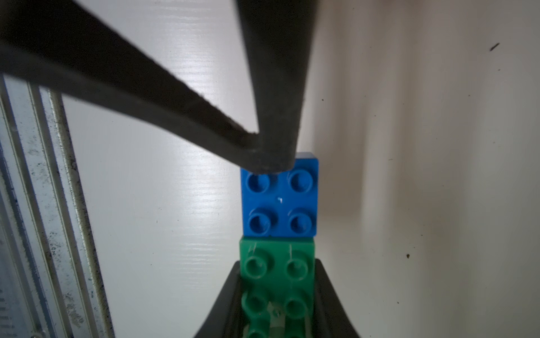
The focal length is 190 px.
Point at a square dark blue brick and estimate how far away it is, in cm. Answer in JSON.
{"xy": [278, 197], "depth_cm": 7.8}
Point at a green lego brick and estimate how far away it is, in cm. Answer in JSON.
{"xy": [276, 261], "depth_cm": 7.8}
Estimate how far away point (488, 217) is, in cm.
17.7
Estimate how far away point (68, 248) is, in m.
0.197
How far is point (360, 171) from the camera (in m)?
0.171
